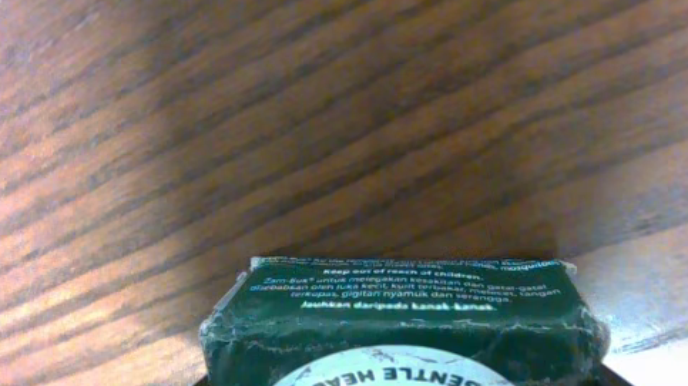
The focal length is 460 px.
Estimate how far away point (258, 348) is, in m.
0.068
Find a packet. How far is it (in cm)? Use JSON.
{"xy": [402, 371], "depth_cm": 6.7}
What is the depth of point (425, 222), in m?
0.088
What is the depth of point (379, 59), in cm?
7.9
